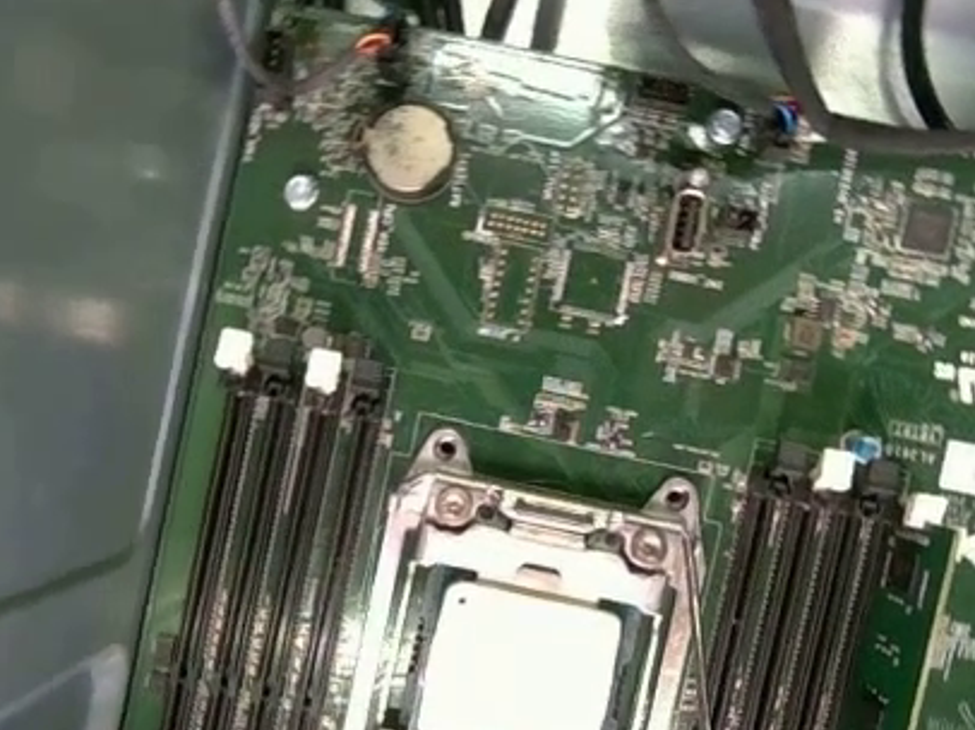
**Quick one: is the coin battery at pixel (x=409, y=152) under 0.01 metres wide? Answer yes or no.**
No

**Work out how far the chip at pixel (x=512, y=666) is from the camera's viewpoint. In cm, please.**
21.9 centimetres

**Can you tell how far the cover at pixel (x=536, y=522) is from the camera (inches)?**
8.7 inches

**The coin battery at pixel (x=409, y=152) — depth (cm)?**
21.9 centimetres

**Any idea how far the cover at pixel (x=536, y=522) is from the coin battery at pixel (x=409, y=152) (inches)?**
3.6 inches

